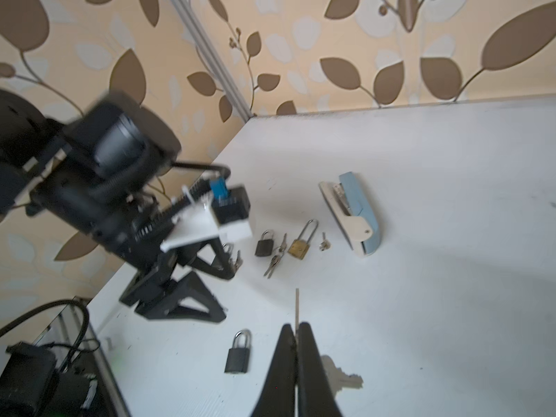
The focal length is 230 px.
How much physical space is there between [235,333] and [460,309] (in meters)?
0.307

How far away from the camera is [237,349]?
34.5 centimetres

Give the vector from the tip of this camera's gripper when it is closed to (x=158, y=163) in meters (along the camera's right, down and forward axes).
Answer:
(-0.112, -0.086, 0.122)

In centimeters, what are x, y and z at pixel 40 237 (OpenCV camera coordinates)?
(-55.2, 6.3, 59.9)

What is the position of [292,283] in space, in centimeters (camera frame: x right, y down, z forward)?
(2.5, 11.2, 37.6)

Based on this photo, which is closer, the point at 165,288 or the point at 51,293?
the point at 165,288

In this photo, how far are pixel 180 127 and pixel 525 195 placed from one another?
0.835 meters

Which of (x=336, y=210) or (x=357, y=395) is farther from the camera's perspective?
(x=336, y=210)

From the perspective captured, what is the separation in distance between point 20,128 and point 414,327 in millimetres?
412

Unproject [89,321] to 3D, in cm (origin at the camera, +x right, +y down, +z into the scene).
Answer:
(-42.6, 24.0, 57.8)

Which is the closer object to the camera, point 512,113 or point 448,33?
point 512,113

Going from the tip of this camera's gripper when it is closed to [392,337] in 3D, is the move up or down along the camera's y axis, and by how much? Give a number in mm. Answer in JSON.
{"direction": "down", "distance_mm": 95}

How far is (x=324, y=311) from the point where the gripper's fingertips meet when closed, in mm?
253

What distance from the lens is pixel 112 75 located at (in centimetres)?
63.2

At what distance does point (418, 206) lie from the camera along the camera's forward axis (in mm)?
349

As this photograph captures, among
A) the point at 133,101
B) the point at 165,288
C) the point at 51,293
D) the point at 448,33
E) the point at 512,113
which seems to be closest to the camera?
the point at 133,101

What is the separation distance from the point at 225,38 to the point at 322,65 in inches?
12.98

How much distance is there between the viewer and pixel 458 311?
0.251 metres

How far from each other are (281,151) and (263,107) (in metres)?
0.296

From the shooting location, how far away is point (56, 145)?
0.196 metres

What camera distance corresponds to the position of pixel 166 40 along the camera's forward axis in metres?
0.703

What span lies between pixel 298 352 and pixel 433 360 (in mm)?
251

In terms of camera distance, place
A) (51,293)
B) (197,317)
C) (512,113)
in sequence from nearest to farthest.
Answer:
(197,317)
(512,113)
(51,293)

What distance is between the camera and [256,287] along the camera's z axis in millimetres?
404

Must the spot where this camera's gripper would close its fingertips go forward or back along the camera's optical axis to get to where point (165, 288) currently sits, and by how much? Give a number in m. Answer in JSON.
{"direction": "forward", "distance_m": 0.148}

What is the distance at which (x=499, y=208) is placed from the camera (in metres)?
0.290

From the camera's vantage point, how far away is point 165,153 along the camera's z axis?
0.215 metres
